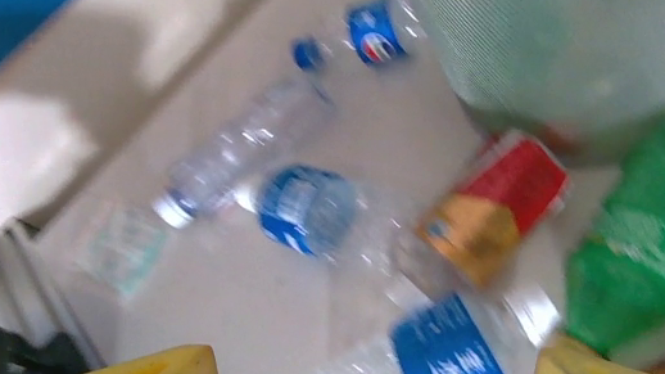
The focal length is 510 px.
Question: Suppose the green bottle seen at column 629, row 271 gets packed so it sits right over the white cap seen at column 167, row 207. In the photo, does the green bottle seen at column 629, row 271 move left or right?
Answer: Left

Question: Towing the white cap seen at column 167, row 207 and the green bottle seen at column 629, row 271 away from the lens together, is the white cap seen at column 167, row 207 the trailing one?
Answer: No

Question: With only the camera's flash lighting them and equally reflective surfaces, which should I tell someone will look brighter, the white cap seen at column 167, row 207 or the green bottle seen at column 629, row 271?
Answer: The green bottle

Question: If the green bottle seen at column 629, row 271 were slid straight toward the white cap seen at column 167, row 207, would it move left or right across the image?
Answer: Left

